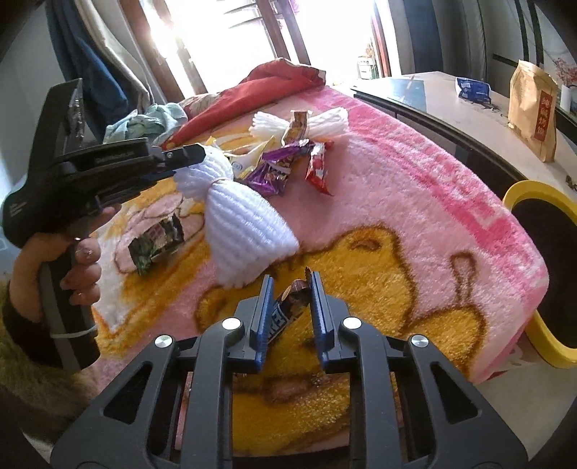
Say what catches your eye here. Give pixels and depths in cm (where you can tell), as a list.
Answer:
- blanket (414,224): 14.9 cm
- yellow bin (519,191)
- brown candy wrapper (288,310): 11.0 cm
- white foam net (241,224)

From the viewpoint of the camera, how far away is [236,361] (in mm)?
62

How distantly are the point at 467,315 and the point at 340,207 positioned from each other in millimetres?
130

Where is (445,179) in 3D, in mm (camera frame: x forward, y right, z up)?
(167, 147, 47)

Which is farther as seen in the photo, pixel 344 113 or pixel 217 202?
pixel 344 113

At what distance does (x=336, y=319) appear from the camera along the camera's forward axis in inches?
3.19

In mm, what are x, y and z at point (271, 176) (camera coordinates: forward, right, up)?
(217, -17, 53)

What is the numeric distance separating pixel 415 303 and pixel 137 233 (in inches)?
12.92

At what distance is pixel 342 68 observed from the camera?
2.220m

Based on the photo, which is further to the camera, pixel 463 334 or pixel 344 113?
pixel 344 113

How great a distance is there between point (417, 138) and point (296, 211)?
0.176 metres

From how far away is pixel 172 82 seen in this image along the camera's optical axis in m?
1.124

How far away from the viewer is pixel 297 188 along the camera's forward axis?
8.49 inches

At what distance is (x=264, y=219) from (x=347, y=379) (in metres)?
0.113

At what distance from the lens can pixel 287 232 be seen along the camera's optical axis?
0.499ft

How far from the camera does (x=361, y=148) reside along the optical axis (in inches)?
9.18

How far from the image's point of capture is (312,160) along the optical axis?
7.63 inches

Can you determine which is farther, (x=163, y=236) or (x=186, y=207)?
(x=186, y=207)
